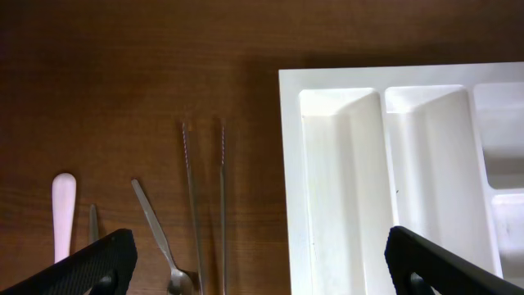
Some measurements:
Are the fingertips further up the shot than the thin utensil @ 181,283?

yes

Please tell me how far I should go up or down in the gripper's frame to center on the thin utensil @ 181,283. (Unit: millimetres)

159mm down

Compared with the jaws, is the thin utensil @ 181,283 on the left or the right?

left

